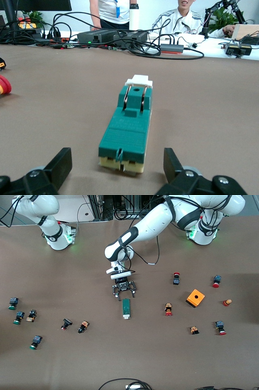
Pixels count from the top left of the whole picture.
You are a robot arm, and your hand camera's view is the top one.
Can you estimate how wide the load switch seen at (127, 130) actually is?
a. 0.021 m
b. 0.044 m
b
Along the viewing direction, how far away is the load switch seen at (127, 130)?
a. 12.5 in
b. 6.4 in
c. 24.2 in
b
